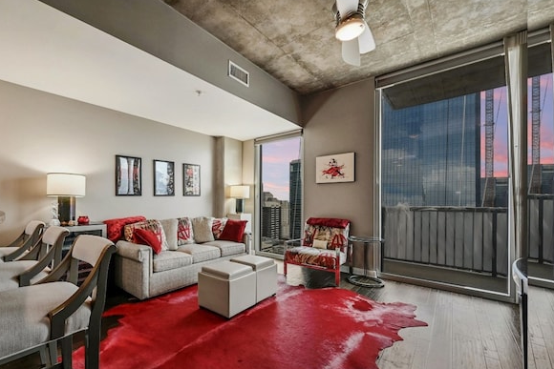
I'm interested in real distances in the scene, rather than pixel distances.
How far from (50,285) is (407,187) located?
12.8 feet

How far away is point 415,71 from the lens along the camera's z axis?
3512 mm

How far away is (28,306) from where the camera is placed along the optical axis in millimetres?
1018

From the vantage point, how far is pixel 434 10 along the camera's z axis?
2.45 metres

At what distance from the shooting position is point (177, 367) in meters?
1.66

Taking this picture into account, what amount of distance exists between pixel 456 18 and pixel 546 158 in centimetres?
239

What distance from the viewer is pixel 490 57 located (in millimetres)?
3014

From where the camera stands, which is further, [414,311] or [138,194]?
[138,194]

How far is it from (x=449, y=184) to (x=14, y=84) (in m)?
5.35

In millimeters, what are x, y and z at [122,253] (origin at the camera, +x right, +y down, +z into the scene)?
(-1905, 848, 2966)

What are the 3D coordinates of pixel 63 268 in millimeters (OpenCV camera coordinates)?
(-1222, 481, 1363)

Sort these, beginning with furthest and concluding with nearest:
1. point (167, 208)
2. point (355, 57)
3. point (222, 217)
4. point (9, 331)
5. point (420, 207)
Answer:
1. point (222, 217)
2. point (167, 208)
3. point (420, 207)
4. point (355, 57)
5. point (9, 331)

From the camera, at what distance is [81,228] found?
2780 millimetres

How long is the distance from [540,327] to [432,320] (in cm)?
169

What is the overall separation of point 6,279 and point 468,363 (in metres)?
3.10

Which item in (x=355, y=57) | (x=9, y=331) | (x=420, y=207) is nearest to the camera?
(x=9, y=331)

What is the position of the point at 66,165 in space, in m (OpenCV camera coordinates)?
(-2.72, -0.24, 3.09)

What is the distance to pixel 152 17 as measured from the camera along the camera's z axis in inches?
87.5

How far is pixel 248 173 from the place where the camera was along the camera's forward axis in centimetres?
545

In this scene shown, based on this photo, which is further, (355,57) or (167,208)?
(167,208)

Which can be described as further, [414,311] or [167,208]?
[167,208]

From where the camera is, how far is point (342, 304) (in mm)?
2741

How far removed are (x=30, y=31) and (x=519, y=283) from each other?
137 inches
